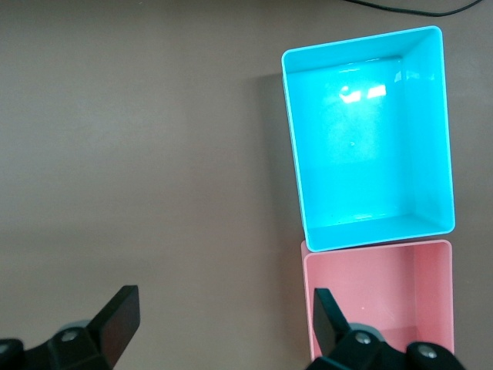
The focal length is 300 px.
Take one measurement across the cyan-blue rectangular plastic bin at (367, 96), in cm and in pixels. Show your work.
Real size ≈ 32.3 cm
Opposite edges: (359, 38), (387, 241)
Apparent size = sqrt((387 - 359)^2 + (241 - 38)^2) = 205 px
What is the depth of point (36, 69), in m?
0.56
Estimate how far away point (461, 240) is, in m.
0.57
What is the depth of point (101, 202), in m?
0.59
